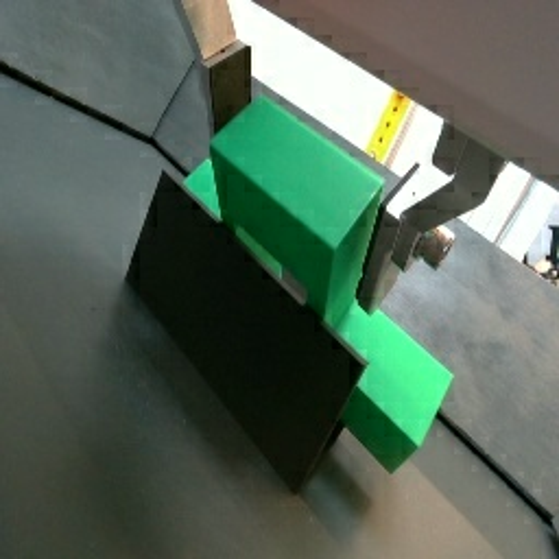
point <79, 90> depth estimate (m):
0.392
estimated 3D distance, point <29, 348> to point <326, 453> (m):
0.131
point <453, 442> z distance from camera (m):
0.295
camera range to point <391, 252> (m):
0.147
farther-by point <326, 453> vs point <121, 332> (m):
0.024
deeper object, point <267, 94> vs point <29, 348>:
point <267, 94>
